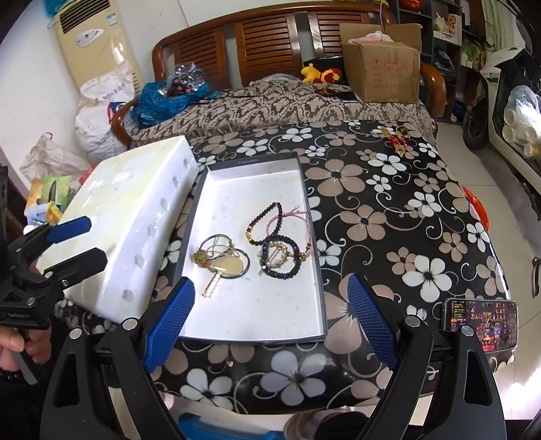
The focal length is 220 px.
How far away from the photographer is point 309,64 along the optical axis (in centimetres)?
102.0

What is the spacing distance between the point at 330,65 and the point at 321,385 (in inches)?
53.47

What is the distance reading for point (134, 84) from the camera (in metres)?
1.028

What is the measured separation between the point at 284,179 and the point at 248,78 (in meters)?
1.118

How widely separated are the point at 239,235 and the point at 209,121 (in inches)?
29.45

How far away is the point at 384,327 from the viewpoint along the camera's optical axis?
0.070 metres

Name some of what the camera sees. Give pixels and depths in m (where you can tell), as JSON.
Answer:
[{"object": "red-gold ornament", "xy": [396, 138], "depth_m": 0.409}, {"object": "phone", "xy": [480, 314]}, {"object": "pink cord bracelet", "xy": [297, 214]}, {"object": "cardboard box", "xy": [381, 71], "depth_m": 0.638}, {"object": "white floor", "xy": [236, 195], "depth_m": 0.368}, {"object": "white foam box", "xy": [131, 213], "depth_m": 0.257}]

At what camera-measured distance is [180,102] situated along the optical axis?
1.080 metres

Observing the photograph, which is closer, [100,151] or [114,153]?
[100,151]

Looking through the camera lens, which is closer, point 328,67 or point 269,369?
point 269,369

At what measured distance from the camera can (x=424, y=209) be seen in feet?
0.929

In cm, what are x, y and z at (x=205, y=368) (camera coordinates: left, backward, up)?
(7.7, -20.4, -17.4)

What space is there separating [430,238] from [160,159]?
45.1 cm

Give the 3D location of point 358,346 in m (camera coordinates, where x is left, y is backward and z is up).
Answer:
(-0.094, -0.193, -0.136)

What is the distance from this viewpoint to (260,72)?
3.618ft

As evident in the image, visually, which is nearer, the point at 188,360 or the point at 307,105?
the point at 188,360

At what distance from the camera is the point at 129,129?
96.9cm

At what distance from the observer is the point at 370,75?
0.662 metres
